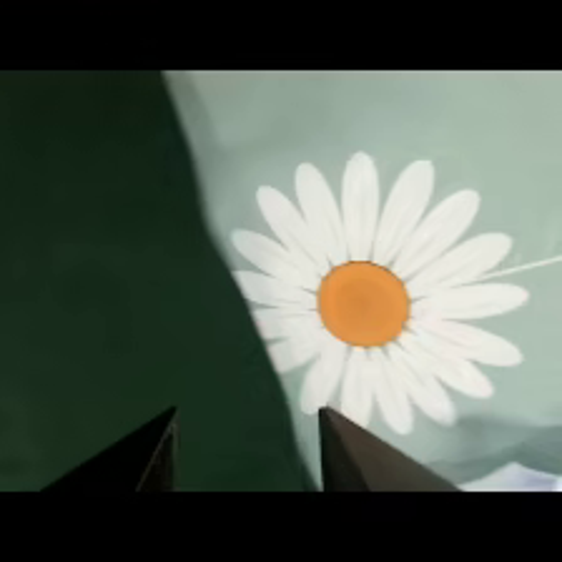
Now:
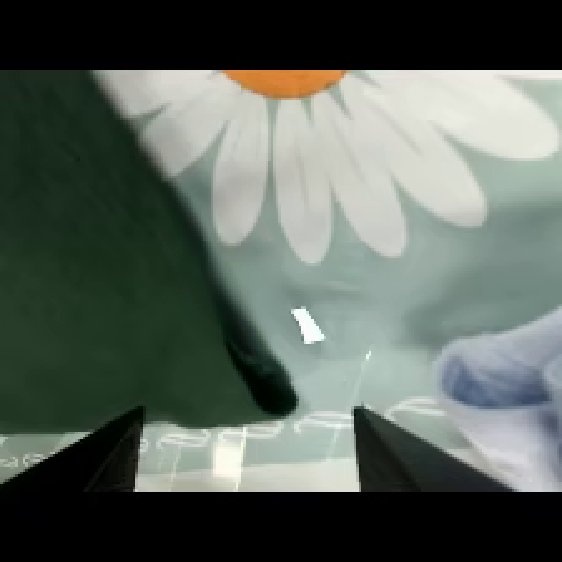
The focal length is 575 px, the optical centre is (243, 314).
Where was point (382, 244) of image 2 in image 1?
[394, 426]
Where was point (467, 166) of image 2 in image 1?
[444, 395]
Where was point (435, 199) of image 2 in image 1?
[426, 407]
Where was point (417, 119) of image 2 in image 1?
[421, 369]
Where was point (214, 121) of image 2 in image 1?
[313, 348]
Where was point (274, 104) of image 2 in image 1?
[349, 347]
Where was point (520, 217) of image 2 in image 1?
[468, 423]
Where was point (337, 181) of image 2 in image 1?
[375, 390]
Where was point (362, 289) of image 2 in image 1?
hidden
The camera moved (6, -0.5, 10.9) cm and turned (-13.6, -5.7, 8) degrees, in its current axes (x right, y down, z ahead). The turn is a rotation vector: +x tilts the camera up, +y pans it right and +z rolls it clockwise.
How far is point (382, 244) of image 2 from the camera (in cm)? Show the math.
In image 1: (394, 426)
Lens distortion: small
Corrected for the turn = (394, 426) rotated by (13.6, 5.7, -8) degrees = (460, 263)
Shift in x = 460 − 382 = 78 px
Pixels from centre = 460 − 243 = 217 px
Depth = (focal length × move right − pixels from centre × move ahead) / shift = (575 × 6 − 217 × 10.9) / 78 = (3450 − 2365.3) / 78 = 1084.7 / 78 = 13.9 cm
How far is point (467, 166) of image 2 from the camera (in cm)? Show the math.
In image 1: (444, 395)
Lens distortion: small
Corrected for the turn = (444, 395) rotated by (13.6, 5.7, -8) degrees = (511, 224)
Shift in y = 224 − 166 = 58 px
Pixels from centre = 224 − 314 = -90 px
Depth = (focal length × move down − pixels from centre × move ahead) / shift = (575 × (-0.5) − (-90) × 10.9) / 58 = (-287.5 − (-981)) / 58 = 693.5 / 58 = 12.0 cm
